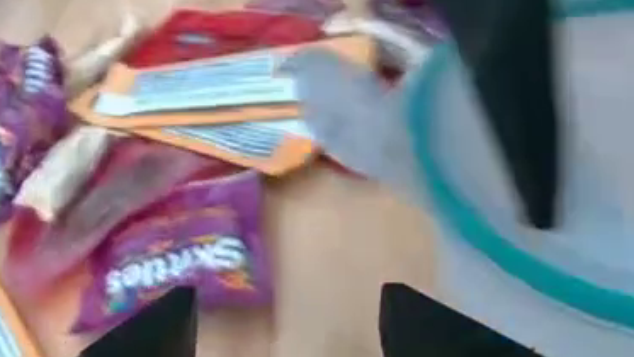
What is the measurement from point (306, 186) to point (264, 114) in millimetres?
44

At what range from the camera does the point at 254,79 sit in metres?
0.284

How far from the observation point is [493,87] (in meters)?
0.096

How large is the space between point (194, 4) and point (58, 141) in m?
0.148

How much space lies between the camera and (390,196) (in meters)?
0.246

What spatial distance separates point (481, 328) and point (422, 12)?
0.233 meters

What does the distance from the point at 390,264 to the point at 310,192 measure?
2.04 inches

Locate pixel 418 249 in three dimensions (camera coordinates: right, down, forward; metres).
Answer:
(0.040, 0.028, 0.226)

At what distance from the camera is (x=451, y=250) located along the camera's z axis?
0.224 metres

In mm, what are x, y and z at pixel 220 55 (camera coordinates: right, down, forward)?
(-55, -69, 310)

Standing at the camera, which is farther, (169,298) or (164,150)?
(164,150)

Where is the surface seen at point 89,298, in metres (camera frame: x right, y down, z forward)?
(-0.095, 0.050, 0.217)

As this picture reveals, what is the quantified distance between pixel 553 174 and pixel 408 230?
134mm

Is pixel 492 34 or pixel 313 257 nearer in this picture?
pixel 492 34

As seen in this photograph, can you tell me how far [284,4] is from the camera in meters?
0.343

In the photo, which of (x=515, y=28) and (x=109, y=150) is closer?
(x=515, y=28)

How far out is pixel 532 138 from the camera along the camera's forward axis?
0.317 ft

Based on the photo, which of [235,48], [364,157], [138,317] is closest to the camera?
[138,317]

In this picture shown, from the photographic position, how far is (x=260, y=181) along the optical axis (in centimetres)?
25.2

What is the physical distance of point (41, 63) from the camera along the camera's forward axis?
0.306 meters

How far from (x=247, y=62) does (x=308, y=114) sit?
5.4cm

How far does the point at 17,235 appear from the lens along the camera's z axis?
0.797 ft

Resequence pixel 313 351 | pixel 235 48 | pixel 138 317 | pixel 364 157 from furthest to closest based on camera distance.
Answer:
pixel 235 48 → pixel 364 157 → pixel 313 351 → pixel 138 317
